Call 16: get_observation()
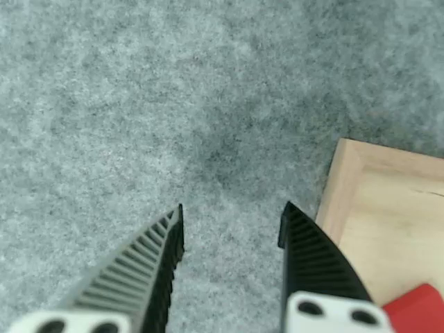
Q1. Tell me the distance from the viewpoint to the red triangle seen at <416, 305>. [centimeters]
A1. 13.6 cm.

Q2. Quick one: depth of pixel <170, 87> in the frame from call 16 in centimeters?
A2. 12.7 cm.

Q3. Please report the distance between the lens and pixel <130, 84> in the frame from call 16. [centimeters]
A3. 12.6 cm.

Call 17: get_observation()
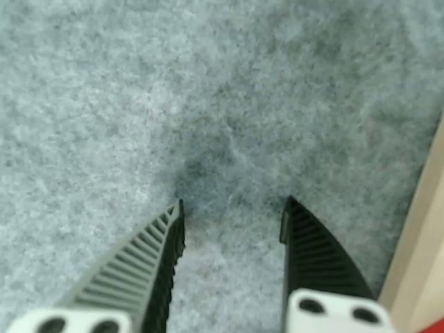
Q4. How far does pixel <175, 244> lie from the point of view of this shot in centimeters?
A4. 10.2 cm.

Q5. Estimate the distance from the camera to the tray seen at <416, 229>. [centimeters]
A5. 10.8 cm.

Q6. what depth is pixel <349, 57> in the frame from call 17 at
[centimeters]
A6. 9.8 cm.

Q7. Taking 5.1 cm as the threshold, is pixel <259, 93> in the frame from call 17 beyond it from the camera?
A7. Yes.

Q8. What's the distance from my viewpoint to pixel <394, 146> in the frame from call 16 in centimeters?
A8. 13.5 cm.

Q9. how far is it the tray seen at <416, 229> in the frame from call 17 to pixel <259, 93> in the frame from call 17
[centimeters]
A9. 7.1 cm.

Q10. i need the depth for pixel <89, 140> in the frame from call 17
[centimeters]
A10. 10.3 cm.

